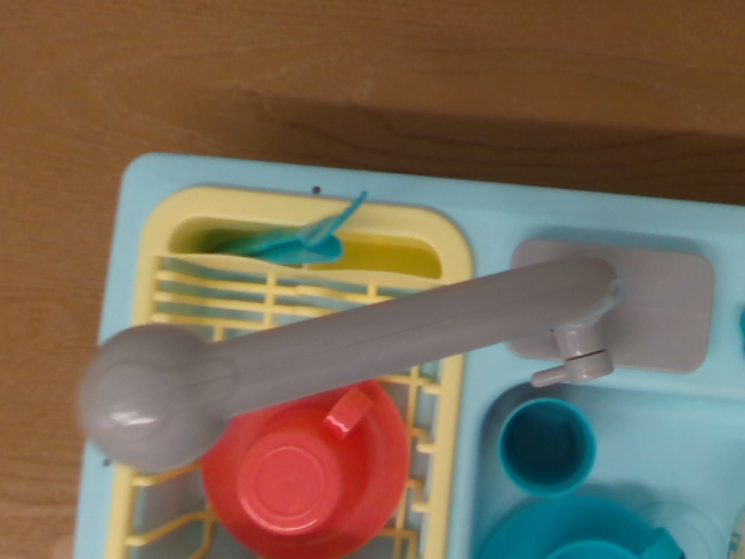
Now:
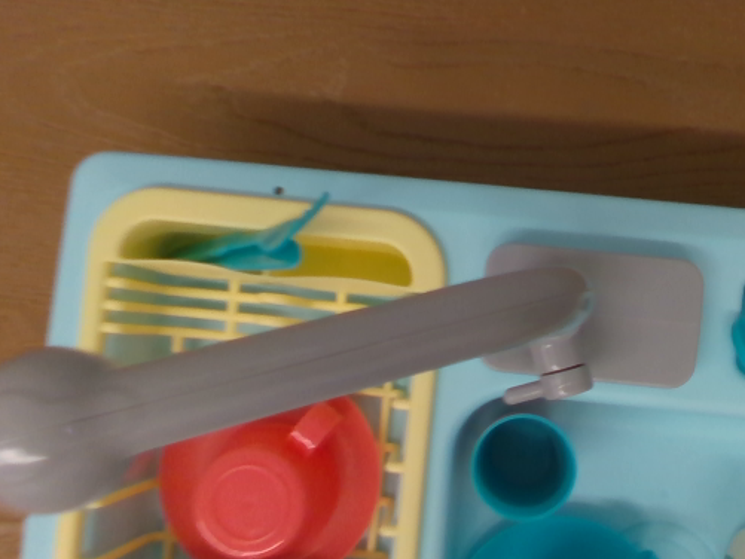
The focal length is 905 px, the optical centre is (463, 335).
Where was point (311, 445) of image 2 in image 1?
[345, 428]
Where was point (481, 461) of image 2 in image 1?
[506, 443]
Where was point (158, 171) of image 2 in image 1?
[203, 171]
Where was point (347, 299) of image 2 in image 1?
[377, 292]
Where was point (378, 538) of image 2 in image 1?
[406, 518]
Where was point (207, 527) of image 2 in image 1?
[250, 504]
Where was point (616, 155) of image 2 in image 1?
[628, 156]
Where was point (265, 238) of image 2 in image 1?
[306, 234]
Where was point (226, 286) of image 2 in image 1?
[264, 279]
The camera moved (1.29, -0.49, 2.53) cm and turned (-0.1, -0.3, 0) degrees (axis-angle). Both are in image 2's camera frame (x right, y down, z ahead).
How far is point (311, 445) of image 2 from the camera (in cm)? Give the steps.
Match in image 1: (345, 428)
Lens distortion: small
Corrected for the turn = (345, 428) rotated by (0.1, 0.3, 0) degrees = (350, 426)
Disparity in x = 350 - 311 = 39 px
Pixels from centre = 350 - 463 = -113 px
Depth = (focal length * move right - pixels from centre * move ahead) / disparity = (905 * 1.29 - (-113) * 2.53) / 39 = (1167.45 - (-285.89)) / 39 = 1453.34 / 39 = 37.3 cm
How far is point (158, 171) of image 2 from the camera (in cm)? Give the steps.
Match in image 1: (203, 171)
Lens distortion: small
Corrected for the turn = (203, 171) rotated by (0.1, 0.3, 0) degrees = (208, 170)
Disparity in x = 208 - 158 = 50 px
Pixels from centre = 208 - 463 = -255 px
Depth = (focal length * move right - pixels from centre * move ahead) / disparity = (905 * 1.29 - (-255) * 2.53) / 50 = (1167.45 - (-645.15)) / 50 = 1812.6 / 50 = 36.3 cm
